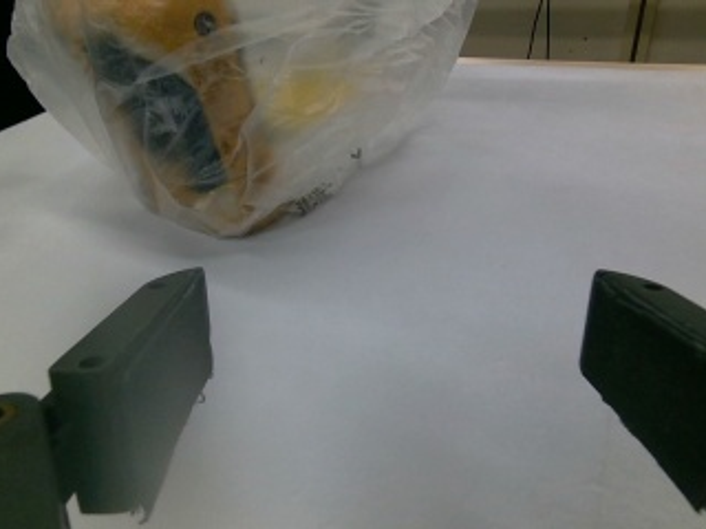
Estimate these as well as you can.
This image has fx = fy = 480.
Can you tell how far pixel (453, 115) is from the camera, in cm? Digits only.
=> 36.1
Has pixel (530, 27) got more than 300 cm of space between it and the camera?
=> No.
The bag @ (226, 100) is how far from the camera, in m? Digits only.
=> 0.235
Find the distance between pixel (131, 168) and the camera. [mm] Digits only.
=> 287
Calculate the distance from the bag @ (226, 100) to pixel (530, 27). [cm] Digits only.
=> 142.2
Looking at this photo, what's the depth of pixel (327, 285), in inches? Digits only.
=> 9.3
